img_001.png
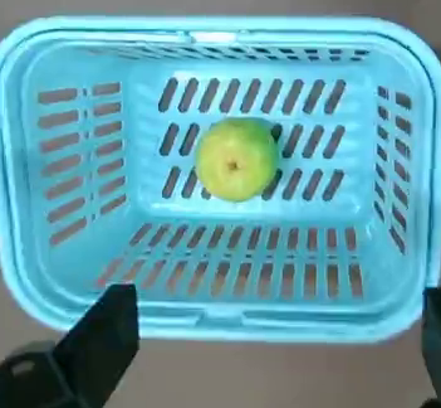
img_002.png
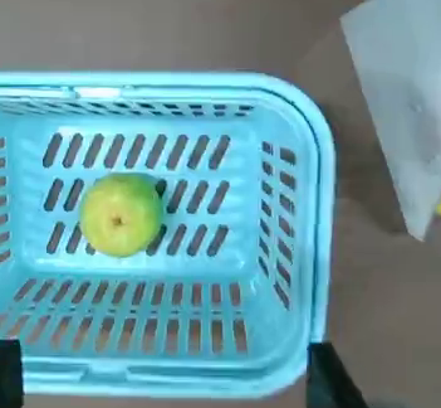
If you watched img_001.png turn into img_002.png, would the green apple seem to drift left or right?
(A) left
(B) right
(A)
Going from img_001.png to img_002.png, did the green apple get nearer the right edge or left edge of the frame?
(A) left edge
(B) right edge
(A)
